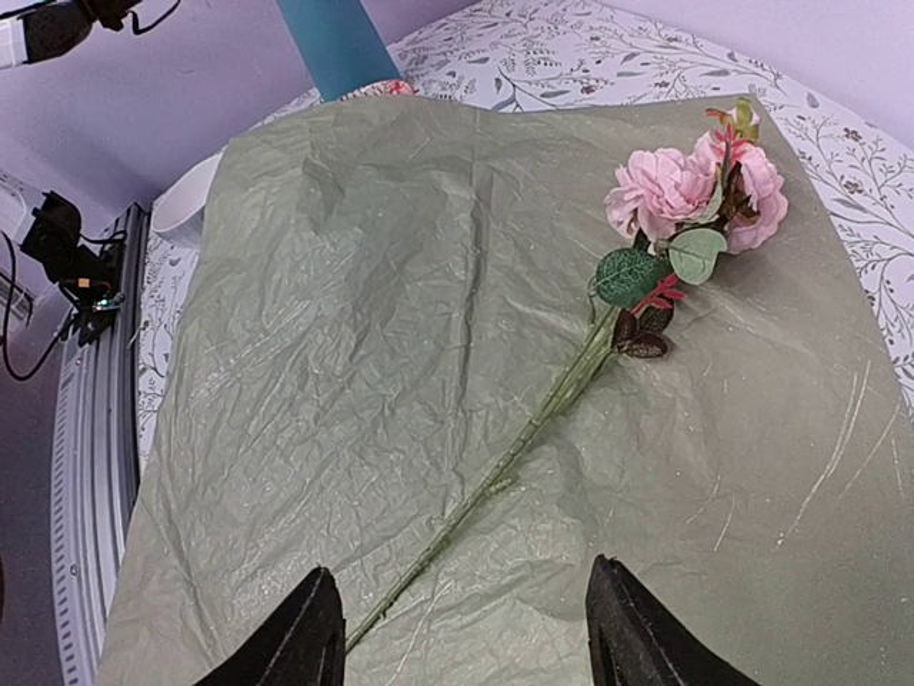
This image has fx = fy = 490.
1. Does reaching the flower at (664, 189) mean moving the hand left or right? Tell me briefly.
right
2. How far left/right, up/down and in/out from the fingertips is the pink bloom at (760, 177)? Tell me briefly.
Should be 18 centimeters right, 7 centimeters up and 19 centimeters forward.
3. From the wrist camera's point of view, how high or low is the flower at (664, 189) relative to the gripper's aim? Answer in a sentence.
Nudge it 6 centimeters up.
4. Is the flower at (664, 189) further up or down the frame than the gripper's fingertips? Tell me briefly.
In the frame, the flower at (664, 189) appears further up.
